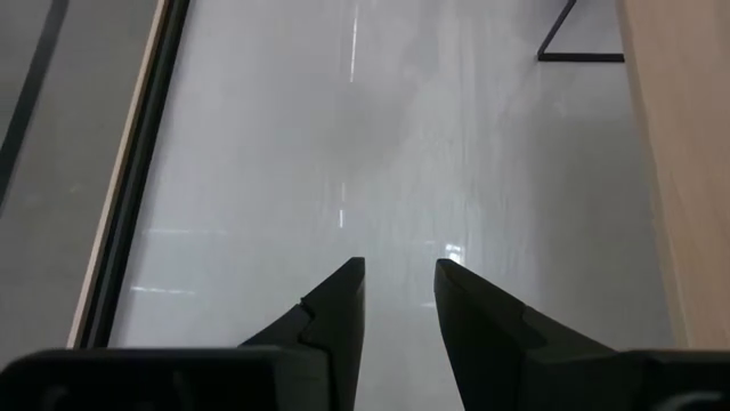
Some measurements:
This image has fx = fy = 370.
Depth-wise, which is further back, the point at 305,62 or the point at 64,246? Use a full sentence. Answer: For the point at 305,62 versus the point at 64,246, the deeper object is the point at 64,246.
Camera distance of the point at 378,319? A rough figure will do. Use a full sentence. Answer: In camera coordinates, the point at 378,319 has a depth of 14 inches.
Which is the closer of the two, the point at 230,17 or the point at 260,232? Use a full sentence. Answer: Comparing how far the point at 230,17 and the point at 260,232 are from the camera, the nearer is the point at 260,232.
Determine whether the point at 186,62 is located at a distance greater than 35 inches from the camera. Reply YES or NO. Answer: NO
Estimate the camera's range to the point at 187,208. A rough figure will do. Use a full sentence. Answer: From the viewpoint of this photo, the point at 187,208 is 16 inches away.
